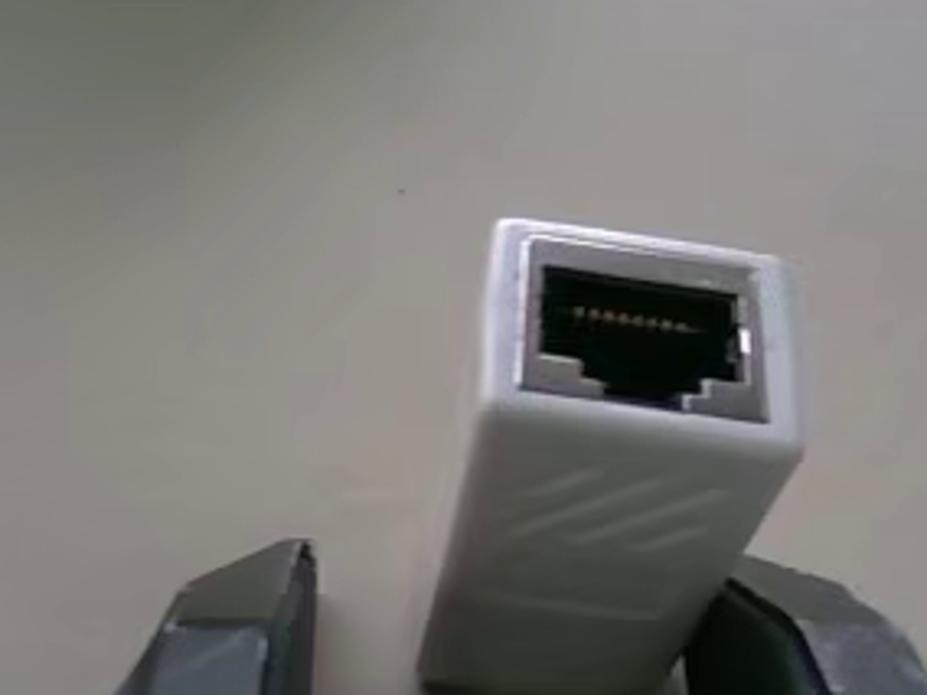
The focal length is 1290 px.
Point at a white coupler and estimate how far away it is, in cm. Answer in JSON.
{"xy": [618, 458], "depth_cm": 7.6}
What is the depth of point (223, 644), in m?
0.076
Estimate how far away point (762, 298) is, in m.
0.081
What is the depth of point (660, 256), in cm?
8.2
